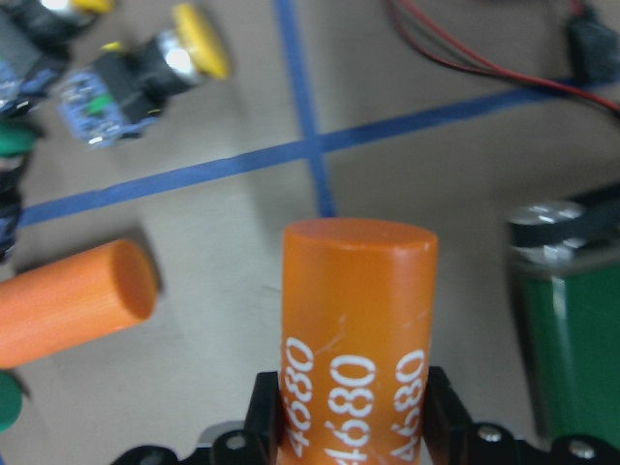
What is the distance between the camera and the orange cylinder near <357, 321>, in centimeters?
Its depth is about 11.9 cm.
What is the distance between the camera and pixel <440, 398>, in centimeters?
Its depth is about 12.7 cm.
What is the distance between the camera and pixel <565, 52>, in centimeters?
Its depth is about 23.6 cm.
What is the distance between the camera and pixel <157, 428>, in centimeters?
Its depth is about 28.7 cm.
